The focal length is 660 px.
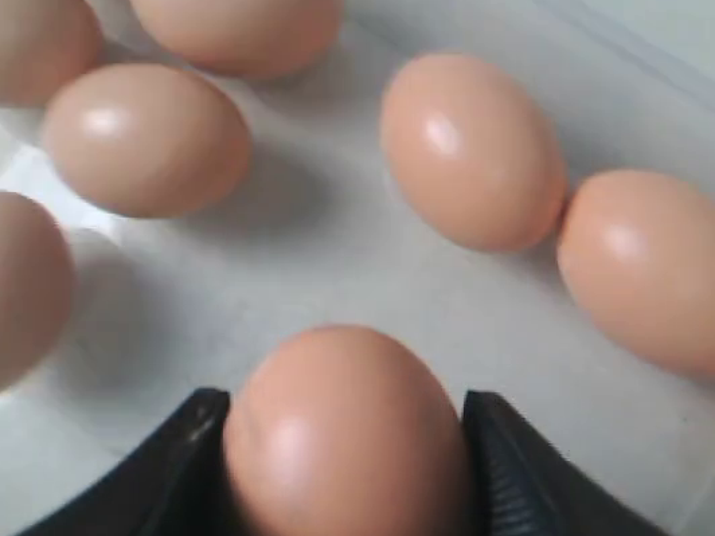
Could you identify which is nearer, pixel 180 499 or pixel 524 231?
pixel 180 499

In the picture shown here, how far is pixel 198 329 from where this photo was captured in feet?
0.670

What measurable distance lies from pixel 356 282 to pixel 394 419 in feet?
0.358

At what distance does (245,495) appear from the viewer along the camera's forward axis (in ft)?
0.307

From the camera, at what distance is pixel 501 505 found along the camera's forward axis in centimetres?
9.6

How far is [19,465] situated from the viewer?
0.204 metres

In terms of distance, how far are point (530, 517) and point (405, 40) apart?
0.163 metres

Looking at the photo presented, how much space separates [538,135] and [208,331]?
11.2 cm

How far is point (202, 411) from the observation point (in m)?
0.104

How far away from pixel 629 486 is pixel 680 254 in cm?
7.4

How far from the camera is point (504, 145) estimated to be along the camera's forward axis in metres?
0.160

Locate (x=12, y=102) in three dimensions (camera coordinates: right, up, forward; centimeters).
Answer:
(-9.1, 4.4, 17.5)

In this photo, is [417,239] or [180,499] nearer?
[180,499]

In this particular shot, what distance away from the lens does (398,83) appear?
0.172 metres

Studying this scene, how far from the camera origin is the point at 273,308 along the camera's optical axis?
20.4cm

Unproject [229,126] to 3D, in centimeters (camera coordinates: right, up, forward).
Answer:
(-3.3, 3.7, 17.2)

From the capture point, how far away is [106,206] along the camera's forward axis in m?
0.175

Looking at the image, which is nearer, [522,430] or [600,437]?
[522,430]

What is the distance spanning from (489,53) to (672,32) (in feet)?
0.183

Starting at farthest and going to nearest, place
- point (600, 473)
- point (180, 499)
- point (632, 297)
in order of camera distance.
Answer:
point (600, 473), point (632, 297), point (180, 499)

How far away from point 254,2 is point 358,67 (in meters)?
0.047

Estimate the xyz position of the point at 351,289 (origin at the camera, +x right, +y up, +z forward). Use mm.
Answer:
(-2, -7, 202)

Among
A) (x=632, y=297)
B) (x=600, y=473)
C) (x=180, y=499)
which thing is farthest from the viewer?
(x=600, y=473)
